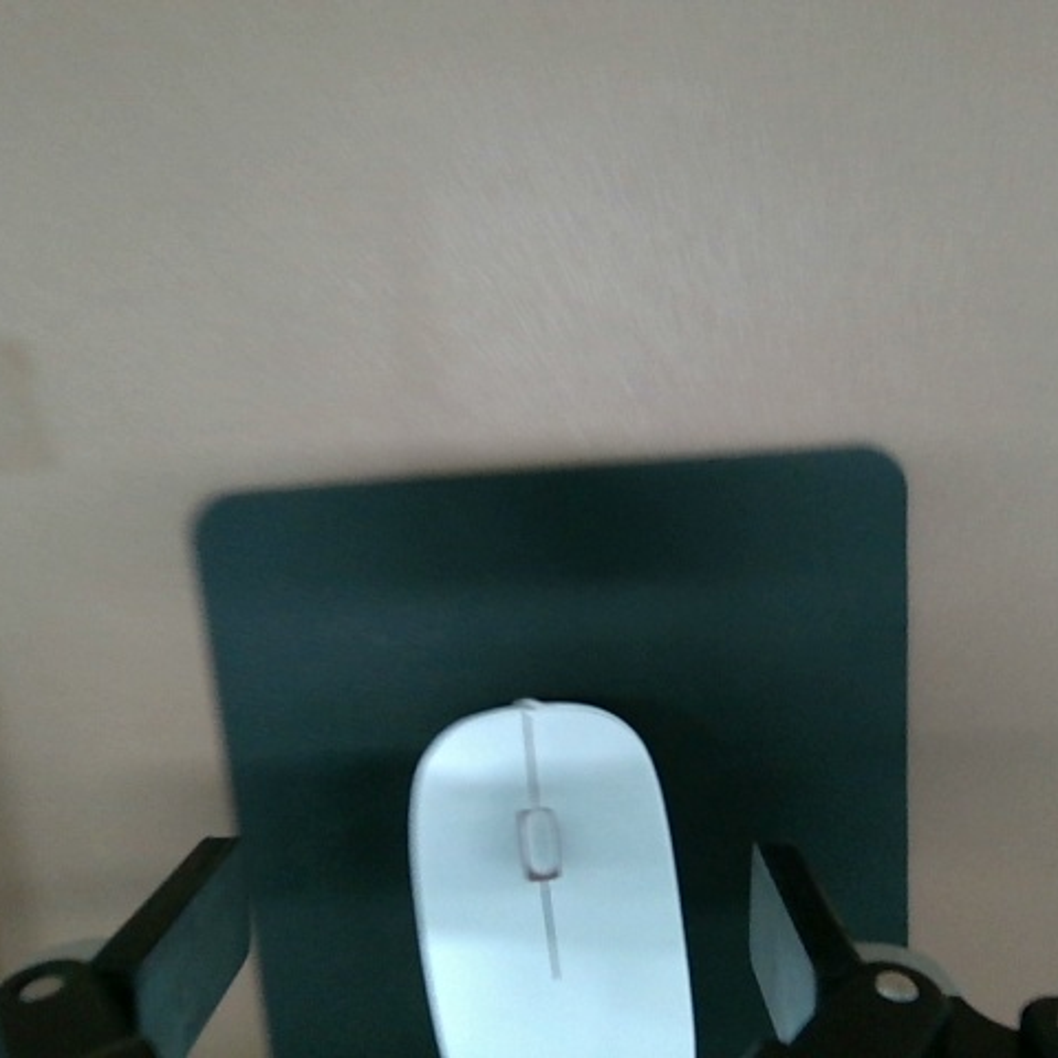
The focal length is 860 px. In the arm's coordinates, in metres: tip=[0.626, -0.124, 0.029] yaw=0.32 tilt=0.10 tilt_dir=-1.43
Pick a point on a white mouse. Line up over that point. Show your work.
White mouse: pixel (545, 884)
Spot straight below the gripper: (510, 799)
Offset right in the image ≈ 0.008 m
Offset up in the image ≈ -0.018 m
Image right, in the arm's axes = (cos(yaw), sin(yaw)) = (cos(0.32), sin(0.32)) = (0.949, 0.315)
Image up, in the arm's axes = (-sin(yaw), cos(yaw)) = (-0.315, 0.949)
Move = offset right × image right + offset up × image up = 0.008 × (0.949, 0.315) + (-0.018) × (-0.315, 0.949) = (0.013, -0.015) m
New position = tip + move = (0.626, -0.124) + (0.013, -0.015) = (0.639, -0.139) m
Distance to move = √(0.013² + (-0.015)²) = 0.01985 m
Lined up to begin with (within 0.02 m)? 0.01985 < 0.02, so yes
